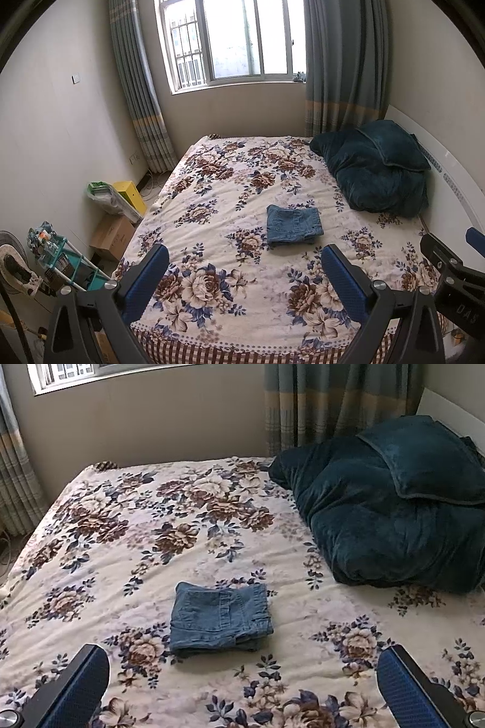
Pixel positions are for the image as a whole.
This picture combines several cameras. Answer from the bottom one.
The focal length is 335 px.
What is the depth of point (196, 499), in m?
1.384
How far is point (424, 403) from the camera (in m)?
1.444
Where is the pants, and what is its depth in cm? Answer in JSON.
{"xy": [220, 617], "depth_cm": 89.0}
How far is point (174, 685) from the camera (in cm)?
77.8
